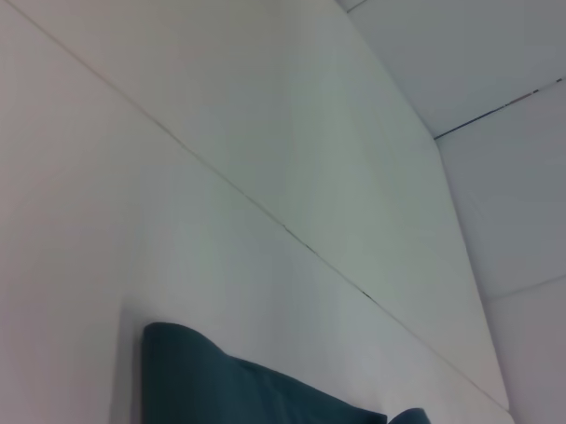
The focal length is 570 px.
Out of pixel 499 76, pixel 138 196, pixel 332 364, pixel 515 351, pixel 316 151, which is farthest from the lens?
pixel 499 76

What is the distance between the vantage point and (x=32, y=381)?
0.743 feet

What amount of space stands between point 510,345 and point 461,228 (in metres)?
0.236

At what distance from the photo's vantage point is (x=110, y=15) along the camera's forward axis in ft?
1.218

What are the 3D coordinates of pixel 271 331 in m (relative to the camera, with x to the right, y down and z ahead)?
(-0.008, 0.081, 0.386)

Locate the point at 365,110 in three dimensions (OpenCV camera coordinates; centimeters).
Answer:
(11.7, -14.6, 81.6)

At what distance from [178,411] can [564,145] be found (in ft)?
3.125

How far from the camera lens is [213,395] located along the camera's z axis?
275mm

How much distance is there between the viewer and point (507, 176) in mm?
1056

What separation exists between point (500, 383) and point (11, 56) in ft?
2.691

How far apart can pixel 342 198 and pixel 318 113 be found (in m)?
0.108

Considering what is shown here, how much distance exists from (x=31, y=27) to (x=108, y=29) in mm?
65

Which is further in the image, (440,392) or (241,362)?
(440,392)

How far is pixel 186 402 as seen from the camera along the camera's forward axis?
0.866 feet

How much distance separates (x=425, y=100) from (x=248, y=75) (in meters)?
0.666

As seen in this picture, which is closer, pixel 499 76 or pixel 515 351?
pixel 515 351

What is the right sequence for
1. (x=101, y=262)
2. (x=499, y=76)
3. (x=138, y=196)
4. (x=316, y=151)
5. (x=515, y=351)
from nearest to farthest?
(x=101, y=262)
(x=138, y=196)
(x=316, y=151)
(x=515, y=351)
(x=499, y=76)

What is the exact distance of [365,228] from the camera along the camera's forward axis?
0.626m

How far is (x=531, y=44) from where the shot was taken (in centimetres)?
101.0

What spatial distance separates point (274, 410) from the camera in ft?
1.135

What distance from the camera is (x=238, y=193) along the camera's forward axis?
16.50 inches

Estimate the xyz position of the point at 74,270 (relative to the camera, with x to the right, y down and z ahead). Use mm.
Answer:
(-97, 27, 266)

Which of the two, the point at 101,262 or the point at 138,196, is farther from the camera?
the point at 138,196
